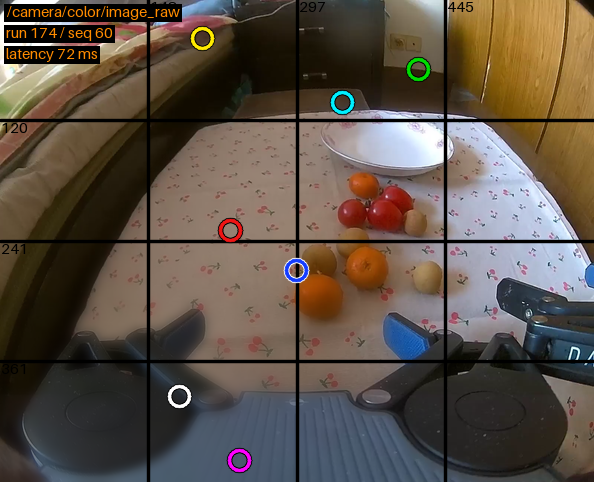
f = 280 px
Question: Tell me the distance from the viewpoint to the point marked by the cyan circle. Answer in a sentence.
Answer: It's about 51 centimeters away.

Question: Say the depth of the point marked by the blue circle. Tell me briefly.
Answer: Looks like 24 centimeters.

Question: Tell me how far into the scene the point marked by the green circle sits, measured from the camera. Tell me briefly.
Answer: Roughly 115 centimeters from the viewpoint.

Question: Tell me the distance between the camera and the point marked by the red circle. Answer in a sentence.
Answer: That's 28 centimeters.

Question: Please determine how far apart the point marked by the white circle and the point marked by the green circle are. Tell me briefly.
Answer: Roughly 163 centimeters in a straight line.

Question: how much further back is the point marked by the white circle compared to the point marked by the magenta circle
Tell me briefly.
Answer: 2 centimeters.

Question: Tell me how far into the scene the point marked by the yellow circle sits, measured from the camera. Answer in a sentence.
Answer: That's 57 centimeters.

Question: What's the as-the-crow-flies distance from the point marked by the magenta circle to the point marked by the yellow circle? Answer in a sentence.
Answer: I'd say 86 centimeters.

